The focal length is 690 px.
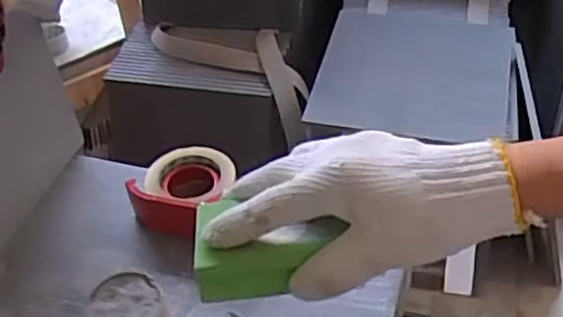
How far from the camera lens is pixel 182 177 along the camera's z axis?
33.03 inches

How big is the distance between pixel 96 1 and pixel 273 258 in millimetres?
1782

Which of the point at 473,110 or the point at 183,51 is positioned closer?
the point at 473,110

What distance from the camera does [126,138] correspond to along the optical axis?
1.33 m

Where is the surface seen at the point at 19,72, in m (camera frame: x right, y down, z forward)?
(-0.325, -0.106, 0.840)

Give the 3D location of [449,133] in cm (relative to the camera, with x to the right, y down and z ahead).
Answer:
(26.3, -3.9, 108.5)

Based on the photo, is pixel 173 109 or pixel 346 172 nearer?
pixel 346 172

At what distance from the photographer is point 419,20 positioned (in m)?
1.26

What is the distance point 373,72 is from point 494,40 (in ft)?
0.77

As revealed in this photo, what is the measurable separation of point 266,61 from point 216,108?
0.12 m

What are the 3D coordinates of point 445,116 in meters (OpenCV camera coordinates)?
(0.262, -0.067, 1.110)

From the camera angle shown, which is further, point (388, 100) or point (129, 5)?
point (129, 5)

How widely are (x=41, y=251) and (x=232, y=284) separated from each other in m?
0.51

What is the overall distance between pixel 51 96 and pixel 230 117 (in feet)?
1.31

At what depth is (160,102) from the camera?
1241 mm

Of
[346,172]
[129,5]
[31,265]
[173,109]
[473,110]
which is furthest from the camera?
[129,5]

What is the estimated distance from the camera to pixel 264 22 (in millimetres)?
1299

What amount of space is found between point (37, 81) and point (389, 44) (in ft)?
2.03

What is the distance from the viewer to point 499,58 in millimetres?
1179

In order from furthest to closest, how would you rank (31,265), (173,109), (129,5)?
1. (129,5)
2. (173,109)
3. (31,265)

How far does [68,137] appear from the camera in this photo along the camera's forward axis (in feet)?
2.97

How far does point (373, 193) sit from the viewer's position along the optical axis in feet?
1.18

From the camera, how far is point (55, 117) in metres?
0.89
